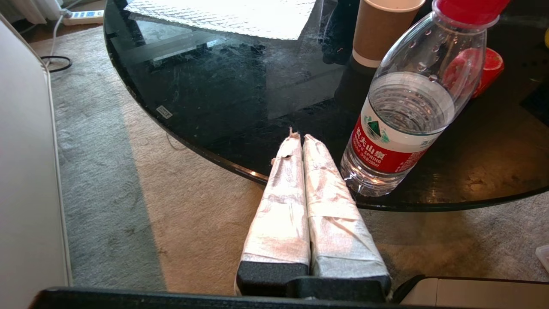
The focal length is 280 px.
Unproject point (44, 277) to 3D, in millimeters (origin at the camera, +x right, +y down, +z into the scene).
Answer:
(-368, 189, 438)

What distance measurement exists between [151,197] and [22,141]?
12.16 inches

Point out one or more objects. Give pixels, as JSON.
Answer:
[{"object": "red cap", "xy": [470, 8]}]

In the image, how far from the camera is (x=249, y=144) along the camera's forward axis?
1.094 feet

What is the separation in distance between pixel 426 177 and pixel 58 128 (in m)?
1.042

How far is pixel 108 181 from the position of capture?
786 mm

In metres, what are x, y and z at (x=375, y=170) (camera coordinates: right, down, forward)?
(0.091, 0.011, 0.249)

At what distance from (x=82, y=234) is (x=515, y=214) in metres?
1.148

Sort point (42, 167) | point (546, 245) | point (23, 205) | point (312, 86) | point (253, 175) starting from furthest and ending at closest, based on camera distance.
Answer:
1. point (546, 245)
2. point (42, 167)
3. point (23, 205)
4. point (312, 86)
5. point (253, 175)

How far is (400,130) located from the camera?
0.652 feet

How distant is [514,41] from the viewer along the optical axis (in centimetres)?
44.2

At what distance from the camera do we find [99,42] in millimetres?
1105

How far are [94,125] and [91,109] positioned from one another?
0.238ft

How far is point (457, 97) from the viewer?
0.177m

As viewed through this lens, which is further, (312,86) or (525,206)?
(525,206)

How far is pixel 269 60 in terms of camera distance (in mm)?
409

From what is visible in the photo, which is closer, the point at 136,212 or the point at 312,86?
the point at 312,86

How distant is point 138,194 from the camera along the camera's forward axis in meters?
0.767
